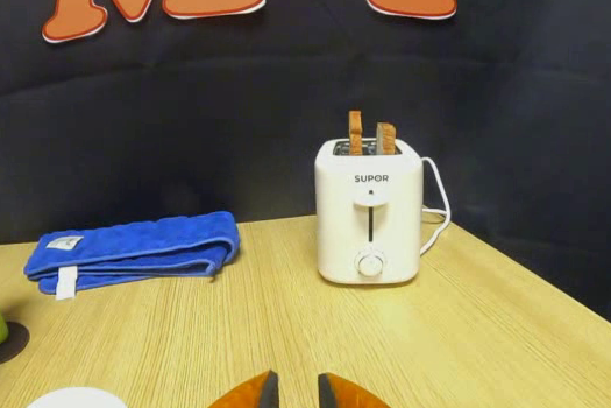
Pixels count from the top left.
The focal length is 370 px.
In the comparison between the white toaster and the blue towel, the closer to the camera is the white toaster.
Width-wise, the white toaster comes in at 0.123 m.
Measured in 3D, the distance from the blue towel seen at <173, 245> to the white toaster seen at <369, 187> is 0.311 m.
